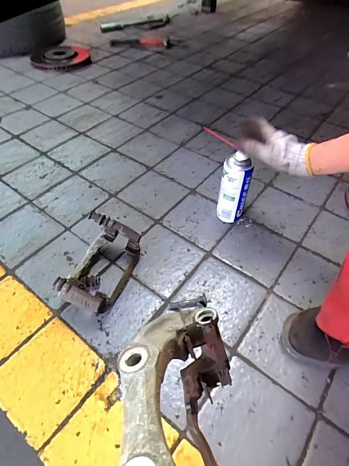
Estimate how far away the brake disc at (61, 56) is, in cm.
133.8
